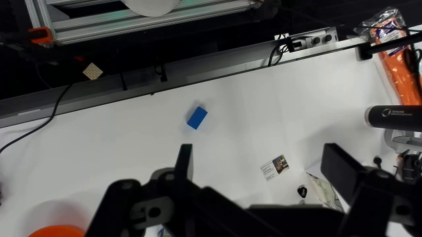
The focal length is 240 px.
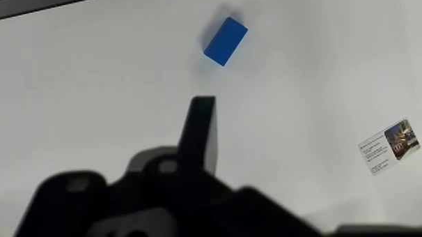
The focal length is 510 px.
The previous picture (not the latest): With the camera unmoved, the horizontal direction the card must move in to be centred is left.
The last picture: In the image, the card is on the right.
